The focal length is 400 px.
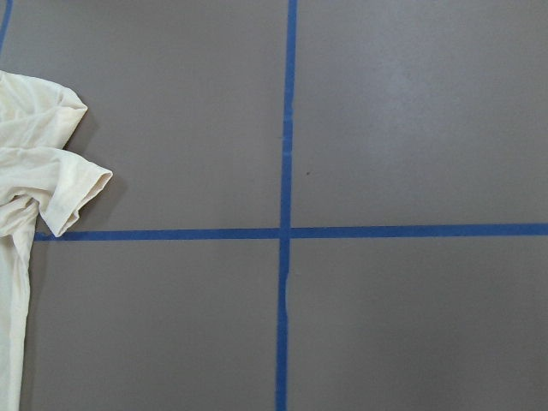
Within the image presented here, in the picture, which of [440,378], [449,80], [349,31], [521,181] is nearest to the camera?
[440,378]

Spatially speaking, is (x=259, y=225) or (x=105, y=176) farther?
(x=105, y=176)

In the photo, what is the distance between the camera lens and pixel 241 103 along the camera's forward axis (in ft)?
1.347

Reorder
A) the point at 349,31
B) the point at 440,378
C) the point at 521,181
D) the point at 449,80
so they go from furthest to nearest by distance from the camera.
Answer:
the point at 349,31
the point at 449,80
the point at 521,181
the point at 440,378

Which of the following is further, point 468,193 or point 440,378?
point 468,193

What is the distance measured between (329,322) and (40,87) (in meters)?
0.440

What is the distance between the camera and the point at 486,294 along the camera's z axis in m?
0.311

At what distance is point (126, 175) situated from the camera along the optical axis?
0.423 m

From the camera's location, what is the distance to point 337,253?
1.138 feet

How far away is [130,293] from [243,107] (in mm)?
217

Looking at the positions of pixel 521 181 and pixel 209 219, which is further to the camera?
pixel 209 219

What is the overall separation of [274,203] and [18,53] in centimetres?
41.2

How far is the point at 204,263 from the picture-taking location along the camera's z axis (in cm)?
37.5

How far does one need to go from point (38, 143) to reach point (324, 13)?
1.153 feet

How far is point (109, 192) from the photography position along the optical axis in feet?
1.389

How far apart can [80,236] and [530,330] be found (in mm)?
419

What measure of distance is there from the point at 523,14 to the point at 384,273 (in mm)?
273

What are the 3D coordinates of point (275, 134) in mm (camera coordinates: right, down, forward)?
(0, -70, 392)

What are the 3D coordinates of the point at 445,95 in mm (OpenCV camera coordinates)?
(155, -99, 360)

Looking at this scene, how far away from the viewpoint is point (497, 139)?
0.339 meters

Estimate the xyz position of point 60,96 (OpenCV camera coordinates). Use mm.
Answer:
(-258, -130, 474)

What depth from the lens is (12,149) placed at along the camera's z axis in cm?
44.9

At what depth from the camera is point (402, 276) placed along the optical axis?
0.329m
